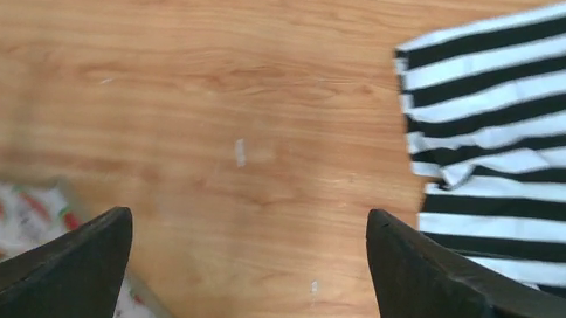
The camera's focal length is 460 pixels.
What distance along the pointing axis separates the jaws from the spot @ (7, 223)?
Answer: 94 mm
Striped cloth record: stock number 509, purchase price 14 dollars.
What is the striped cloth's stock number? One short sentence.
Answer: The striped cloth's stock number is 509.
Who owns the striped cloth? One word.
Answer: Unknown
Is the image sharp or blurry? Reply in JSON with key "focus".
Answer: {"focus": "blurry"}
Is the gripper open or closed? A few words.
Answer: It is open.
